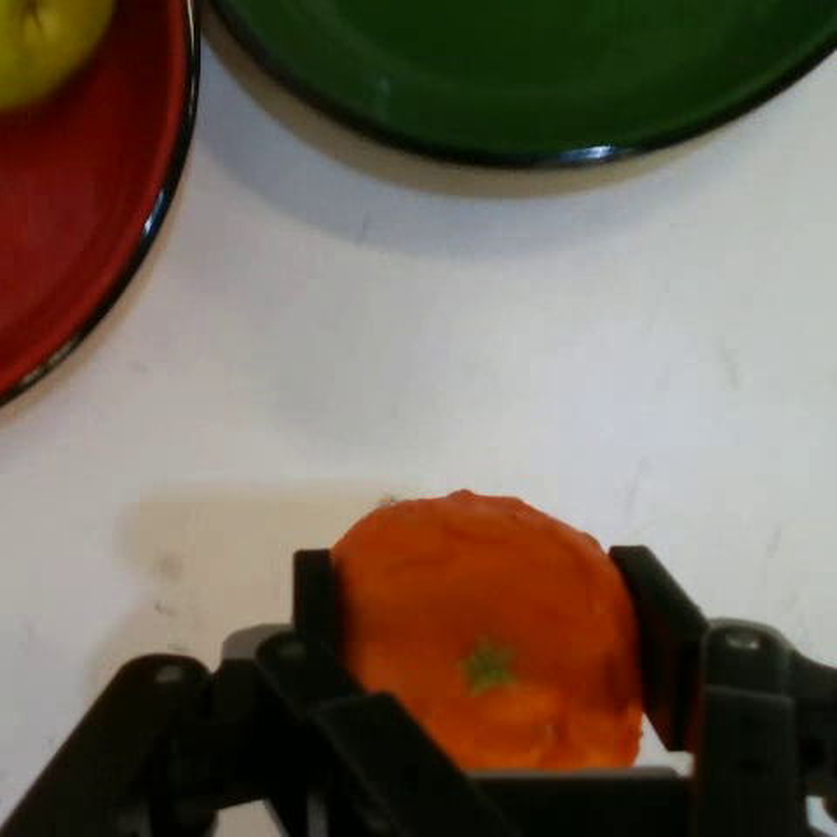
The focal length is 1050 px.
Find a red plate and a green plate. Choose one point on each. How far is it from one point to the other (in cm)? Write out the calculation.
Red plate: at (13, 225), depth ≈ 34.5 cm
Green plate: at (497, 82), depth ≈ 32.5 cm
Offset across the image ≈ 15.9 cm
Depth offset = 34.5 − 32.5 = 2.0 cm
Total distance = √(offset across the image² + depth offset²) = √(15.9² + 2.0²) = 16.0 cm
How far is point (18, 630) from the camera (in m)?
0.336
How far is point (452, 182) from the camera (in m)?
0.330
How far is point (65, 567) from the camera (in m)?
0.335
